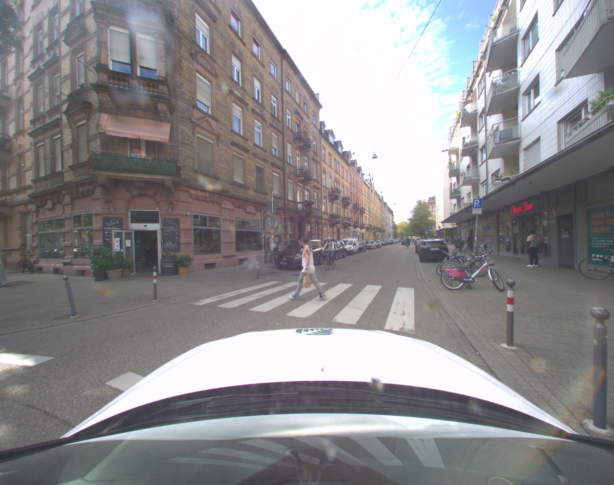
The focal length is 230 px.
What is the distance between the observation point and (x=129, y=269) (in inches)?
405

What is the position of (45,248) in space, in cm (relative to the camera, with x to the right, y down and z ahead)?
(-1560, 41, 1349)

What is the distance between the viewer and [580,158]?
20.8 ft

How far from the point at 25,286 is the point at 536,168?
18751 millimetres

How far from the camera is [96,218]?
10.5 meters

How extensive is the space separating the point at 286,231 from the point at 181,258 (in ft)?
35.3

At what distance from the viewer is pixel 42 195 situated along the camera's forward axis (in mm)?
12941

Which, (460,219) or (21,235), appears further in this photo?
(460,219)

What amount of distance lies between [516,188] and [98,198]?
1869cm

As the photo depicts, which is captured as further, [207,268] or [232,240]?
[232,240]

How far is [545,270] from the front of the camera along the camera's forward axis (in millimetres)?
9330

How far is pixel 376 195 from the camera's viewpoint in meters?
75.2

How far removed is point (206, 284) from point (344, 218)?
3295 cm

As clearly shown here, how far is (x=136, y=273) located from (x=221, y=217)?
510 centimetres

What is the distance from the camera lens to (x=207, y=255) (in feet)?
42.2

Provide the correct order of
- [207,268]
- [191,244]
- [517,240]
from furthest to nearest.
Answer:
[517,240]
[207,268]
[191,244]

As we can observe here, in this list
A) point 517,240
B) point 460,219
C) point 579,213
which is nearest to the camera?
point 579,213

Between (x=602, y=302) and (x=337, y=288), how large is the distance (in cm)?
592

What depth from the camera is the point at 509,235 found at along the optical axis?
49.8ft

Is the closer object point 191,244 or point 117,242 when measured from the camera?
point 117,242

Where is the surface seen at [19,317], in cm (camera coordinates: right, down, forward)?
(-660, 170, 519)

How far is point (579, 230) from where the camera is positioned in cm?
861

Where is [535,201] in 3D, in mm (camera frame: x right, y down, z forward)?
(11072, -1939, 11359)
